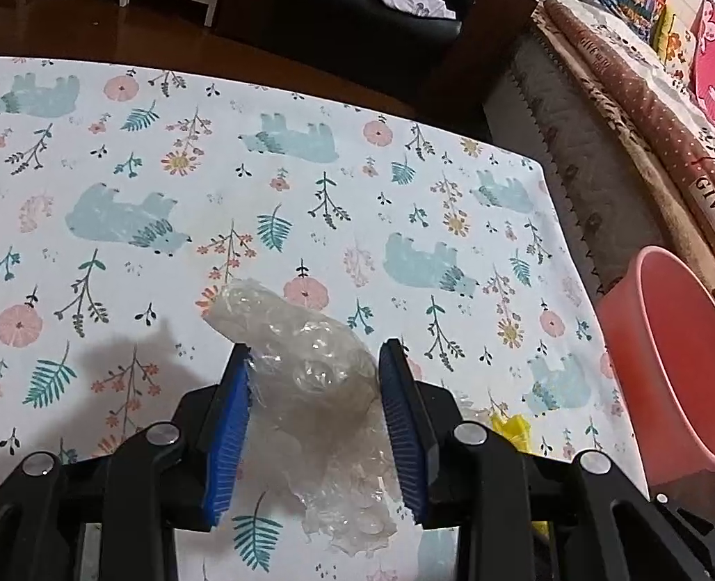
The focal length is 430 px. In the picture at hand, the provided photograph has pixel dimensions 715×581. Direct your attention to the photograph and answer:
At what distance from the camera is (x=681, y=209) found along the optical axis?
549 mm

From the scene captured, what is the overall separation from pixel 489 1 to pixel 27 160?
1.264 m

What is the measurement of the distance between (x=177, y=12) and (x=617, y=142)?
1429 mm

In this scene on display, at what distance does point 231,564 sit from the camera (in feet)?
0.439

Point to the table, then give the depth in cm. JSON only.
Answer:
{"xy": [36, 174], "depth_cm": 17.9}

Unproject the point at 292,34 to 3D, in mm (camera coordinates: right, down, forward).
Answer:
(-190, -789, 1145)

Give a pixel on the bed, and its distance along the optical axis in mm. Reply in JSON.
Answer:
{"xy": [664, 146], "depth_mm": 615}

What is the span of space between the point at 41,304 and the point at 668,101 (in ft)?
3.482

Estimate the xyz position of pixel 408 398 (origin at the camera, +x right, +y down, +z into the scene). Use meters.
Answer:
(0.011, 0.024, 0.092)

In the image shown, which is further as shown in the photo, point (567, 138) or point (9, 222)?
point (567, 138)

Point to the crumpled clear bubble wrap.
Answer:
[307, 383]

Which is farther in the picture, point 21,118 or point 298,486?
point 21,118

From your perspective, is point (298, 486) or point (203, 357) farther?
point (203, 357)

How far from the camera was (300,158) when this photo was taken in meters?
0.262

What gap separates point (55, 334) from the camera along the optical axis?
0.493ft

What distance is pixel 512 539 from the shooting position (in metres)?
0.053

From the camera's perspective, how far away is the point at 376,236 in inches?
9.95

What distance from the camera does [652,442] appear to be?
0.820ft

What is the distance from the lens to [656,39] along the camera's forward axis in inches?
51.85

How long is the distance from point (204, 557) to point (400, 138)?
290 mm
